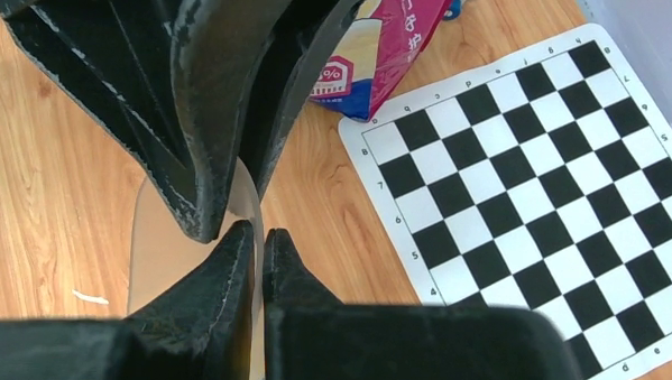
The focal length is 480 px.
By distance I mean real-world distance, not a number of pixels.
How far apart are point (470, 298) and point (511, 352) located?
18.13 inches

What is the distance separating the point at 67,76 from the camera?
11.2 centimetres

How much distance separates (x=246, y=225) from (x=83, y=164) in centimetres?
36.6

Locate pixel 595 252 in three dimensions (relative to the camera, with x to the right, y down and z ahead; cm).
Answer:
(25.3, 6.1, 50.6)

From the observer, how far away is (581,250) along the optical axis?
50.4 centimetres

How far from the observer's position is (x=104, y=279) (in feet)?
1.35

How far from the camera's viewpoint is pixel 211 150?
0.328 ft

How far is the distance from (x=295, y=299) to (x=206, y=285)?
0.02 metres

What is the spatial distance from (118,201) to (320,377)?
0.45 m

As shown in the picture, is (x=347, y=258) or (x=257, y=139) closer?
(x=257, y=139)

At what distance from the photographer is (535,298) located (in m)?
0.48

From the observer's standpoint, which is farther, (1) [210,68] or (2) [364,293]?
(2) [364,293]

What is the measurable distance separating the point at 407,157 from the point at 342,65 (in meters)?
0.13

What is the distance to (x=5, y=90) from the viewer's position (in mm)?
433

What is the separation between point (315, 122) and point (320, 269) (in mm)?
146

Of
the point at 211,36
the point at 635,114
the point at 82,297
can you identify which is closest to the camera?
the point at 211,36

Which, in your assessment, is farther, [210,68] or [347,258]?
[347,258]

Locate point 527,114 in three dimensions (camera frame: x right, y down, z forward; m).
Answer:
(0.200, -0.080, 0.530)

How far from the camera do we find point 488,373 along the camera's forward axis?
3.3 cm

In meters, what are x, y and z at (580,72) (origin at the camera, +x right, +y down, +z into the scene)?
(0.266, -0.130, 0.556)

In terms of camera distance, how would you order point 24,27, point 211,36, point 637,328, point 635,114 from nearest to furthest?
point 211,36, point 24,27, point 637,328, point 635,114

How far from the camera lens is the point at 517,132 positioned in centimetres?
52.3

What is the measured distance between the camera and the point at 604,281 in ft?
1.64
